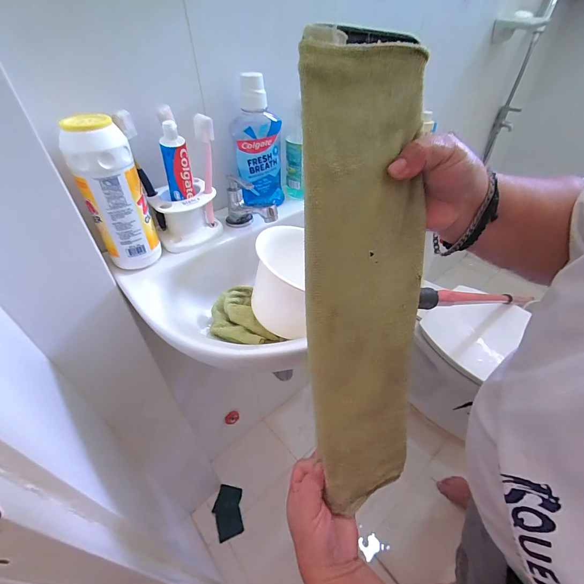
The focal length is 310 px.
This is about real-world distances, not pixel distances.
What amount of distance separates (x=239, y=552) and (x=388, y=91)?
3.781 ft

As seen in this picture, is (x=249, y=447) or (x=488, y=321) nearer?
(x=488, y=321)

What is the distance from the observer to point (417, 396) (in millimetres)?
1190

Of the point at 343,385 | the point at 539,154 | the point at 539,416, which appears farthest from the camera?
the point at 539,154

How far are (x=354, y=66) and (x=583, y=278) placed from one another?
22.2 cm

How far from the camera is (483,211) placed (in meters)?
0.258

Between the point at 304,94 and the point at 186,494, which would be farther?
the point at 186,494

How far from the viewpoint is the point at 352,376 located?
276 millimetres

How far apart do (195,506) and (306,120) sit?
112.8 centimetres

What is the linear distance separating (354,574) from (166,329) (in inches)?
12.55

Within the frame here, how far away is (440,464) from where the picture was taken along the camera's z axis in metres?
1.043

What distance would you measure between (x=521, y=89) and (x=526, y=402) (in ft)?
4.526

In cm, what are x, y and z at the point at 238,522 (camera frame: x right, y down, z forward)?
(-16.1, 68.8, 92.5)

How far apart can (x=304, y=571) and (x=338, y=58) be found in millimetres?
413

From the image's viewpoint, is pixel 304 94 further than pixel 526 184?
No

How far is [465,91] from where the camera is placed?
1093 mm

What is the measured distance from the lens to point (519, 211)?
0.267m

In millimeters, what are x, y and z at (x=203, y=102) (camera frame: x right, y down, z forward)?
(-140, -299, 489)

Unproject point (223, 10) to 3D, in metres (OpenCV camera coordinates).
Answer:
(-0.114, -0.470, 0.517)

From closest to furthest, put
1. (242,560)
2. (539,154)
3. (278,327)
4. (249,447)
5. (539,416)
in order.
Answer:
(539,416) < (278,327) < (242,560) < (249,447) < (539,154)

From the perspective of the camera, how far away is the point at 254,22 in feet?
1.802

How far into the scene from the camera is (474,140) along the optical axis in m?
1.328

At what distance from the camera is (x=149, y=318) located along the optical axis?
16.10 inches
